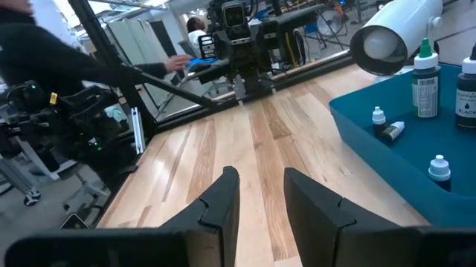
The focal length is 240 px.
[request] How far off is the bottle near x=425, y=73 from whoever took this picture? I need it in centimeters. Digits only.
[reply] 35.7
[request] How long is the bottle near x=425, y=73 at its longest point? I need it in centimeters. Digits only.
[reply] 12.1
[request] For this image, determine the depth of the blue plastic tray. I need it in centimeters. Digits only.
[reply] 34.4
